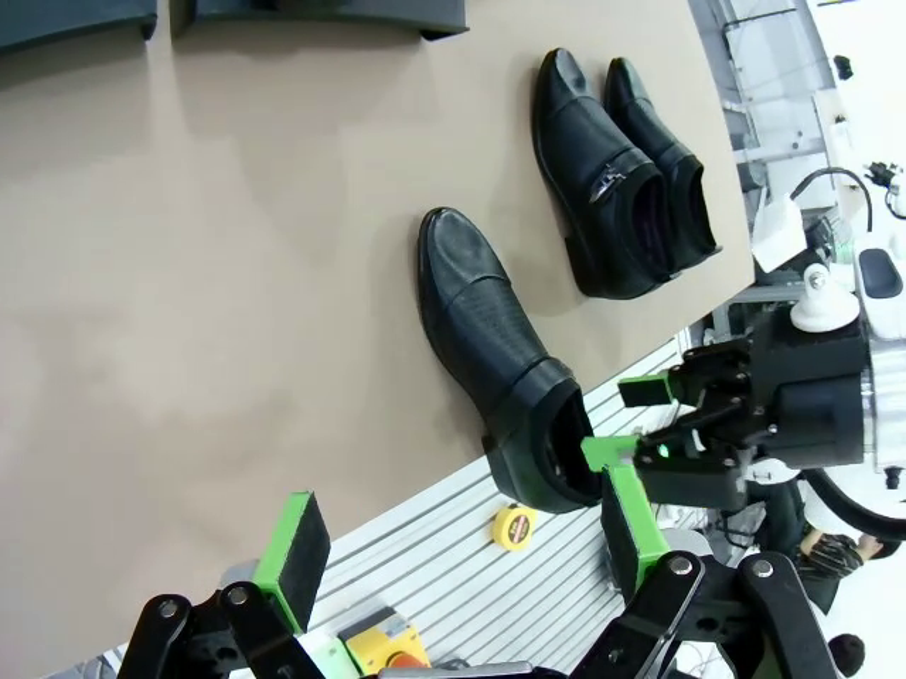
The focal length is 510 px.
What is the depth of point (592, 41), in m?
0.553
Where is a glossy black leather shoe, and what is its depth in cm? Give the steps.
Location: (527, 395)
Opposite edges: (431, 211), (573, 509)
Span in pixels = √((573 − 431)² + (509 − 211)²) = 330 px
Actual span ≈ 26.3 cm
Distance from the camera = focal length × actual span ÷ span in pixels = 510 × 26.3 ÷ 330 = 40.6 cm
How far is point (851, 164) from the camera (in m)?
1.778
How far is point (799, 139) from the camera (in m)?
1.851
